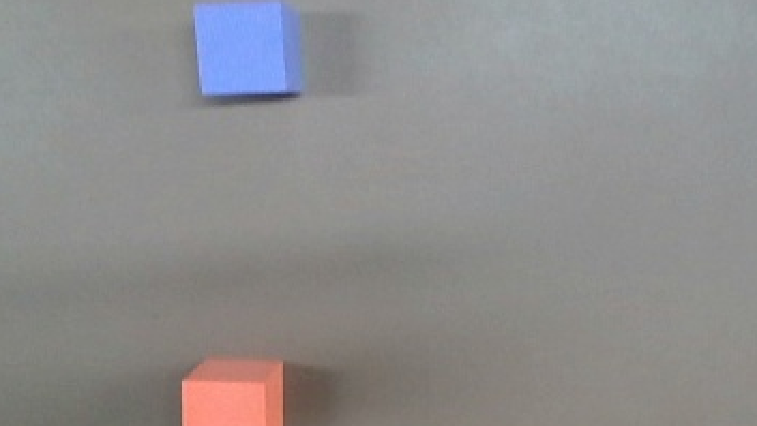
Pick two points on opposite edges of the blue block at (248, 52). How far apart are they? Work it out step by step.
Actual size ≈ 6.1 cm
Edges: (246, 3), (250, 95)
Apparent size = sqrt((250 - 246)^2 + (95 - 3)^2) = 92 px
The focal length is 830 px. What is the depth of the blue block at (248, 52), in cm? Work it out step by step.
Depth = focal length * actual size / apparent size = 830 * 6.1 / 92 = 55.0 cm
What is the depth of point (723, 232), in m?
0.632
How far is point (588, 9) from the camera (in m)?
0.605
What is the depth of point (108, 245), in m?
0.645
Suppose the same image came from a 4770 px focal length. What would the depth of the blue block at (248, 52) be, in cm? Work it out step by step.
Depth = focal length * actual size / apparent size = 4770 * 6.1 / 92 = 316.3 cm
